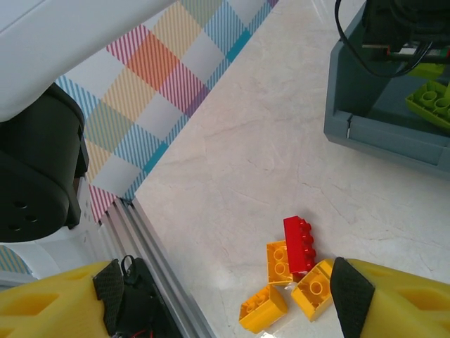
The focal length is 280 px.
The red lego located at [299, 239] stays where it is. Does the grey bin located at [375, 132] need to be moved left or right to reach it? Left.
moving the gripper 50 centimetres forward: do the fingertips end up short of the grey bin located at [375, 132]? No.
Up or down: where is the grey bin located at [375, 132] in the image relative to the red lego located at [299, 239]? Up.
